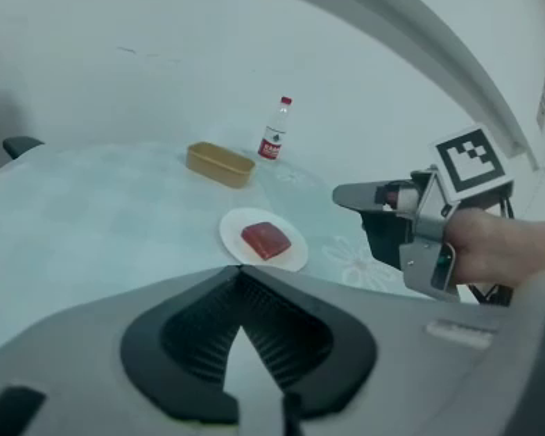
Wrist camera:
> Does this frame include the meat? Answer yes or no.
yes
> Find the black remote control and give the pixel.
not found
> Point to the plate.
column 235, row 229
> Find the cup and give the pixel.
cup not found
